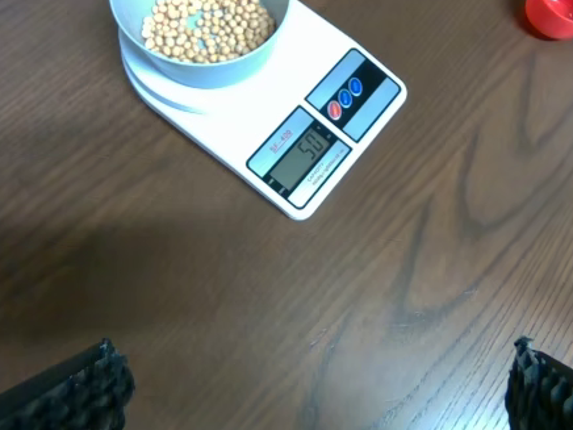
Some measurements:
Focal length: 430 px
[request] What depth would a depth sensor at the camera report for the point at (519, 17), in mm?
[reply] 407 mm
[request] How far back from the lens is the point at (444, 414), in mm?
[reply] 298 mm
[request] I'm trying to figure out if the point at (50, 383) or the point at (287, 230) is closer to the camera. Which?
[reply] the point at (50, 383)
